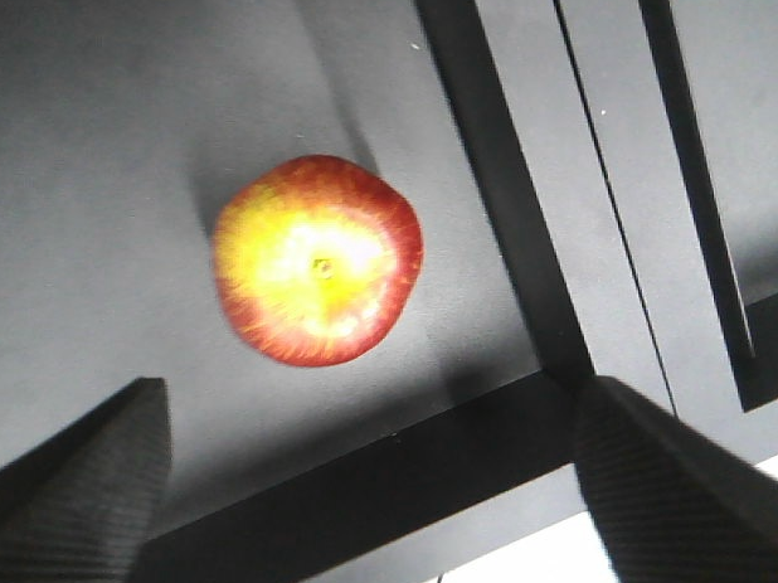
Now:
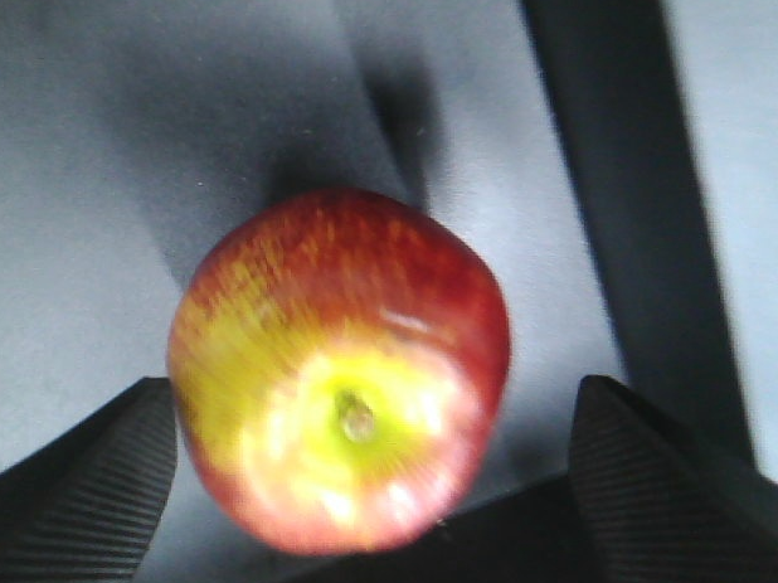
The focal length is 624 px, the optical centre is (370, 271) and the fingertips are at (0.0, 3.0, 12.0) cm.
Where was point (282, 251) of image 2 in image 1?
[284, 175]
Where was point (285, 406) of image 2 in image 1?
[284, 255]
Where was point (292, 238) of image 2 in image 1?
[290, 169]
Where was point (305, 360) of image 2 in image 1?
[296, 227]
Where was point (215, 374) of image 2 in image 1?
[244, 239]
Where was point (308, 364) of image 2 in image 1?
[297, 229]
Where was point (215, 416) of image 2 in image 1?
[243, 266]
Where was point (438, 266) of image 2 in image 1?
[373, 186]
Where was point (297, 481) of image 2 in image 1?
[290, 304]
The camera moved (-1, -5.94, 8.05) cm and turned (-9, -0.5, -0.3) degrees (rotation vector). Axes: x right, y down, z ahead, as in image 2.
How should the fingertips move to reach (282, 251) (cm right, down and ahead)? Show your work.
Same point in image 1: (284, 175)
Lens distortion: small
With the camera's turn undone = (284, 175) rotated by (9, 0.5, 0.3) degrees = (287, 71)
Disparity in y = 71 − 251 = -180 px
Pixels from centre = 71 − 271 = -200 px
Depth = (focal length × move down − pixels from centre × move ahead) ÷ disparity = (624 × (-5.94) − (-200) × 8.05) ÷ (-180) = (-3706.56 − (-1610)) ÷ (-180) = -2096.56 ÷ (-180) = 11.6 cm
Right of the camera = (x − centre x) × depth ÷ focal length = (282 − 370) × 11.6 ÷ 624 = -1.6 cm
Down from the camera = (y − centre y) × depth ÷ focal length = (251 − 271) × 11.6 ÷ 624 = -0.4 cm
From the fingertips = (right, down, depth) − fingertips = (-1.6, -0.4, 11.6) − (0.0, 3.0, 12.0) = (-1.6, -3.4, -0.4) cm
Between the fingers? no
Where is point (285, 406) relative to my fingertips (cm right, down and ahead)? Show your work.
Same point in image 1: (284, 255)
Lens distortion: small
With the camera's turn undone = (284, 255) rotated by (9, 0.5, 0.3) degrees = (289, 155)
Disparity in y = 155 − 406 = -251 px
Pixels from centre = 155 − 271 = -116 px
Depth = (focal length × move down − pixels from centre × move ahead) ÷ disparity = (624 × (-5.94) − (-116) × 8.05) ÷ (-251) = (-3706.56 − (-933.8)) ÷ (-251) = -2772.76 ÷ (-251) = 11.0 cm
Right of the camera = (x − centre x) × depth ÷ focal length = (285 − 370) × 11.0 ÷ 624 = -1.5 cm
Down from the camera = (y − centre y) × depth ÷ focal length = (406 − 271) × 11.0 ÷ 624 = 2.4 cm
From the fingertips = (right, down, depth) − fingertips = (-1.5, 2.4, 11.0) − (0.0, 3.0, 12.0) = (-1.5, -0.6, -1.0) cm
Between the fingers? yes
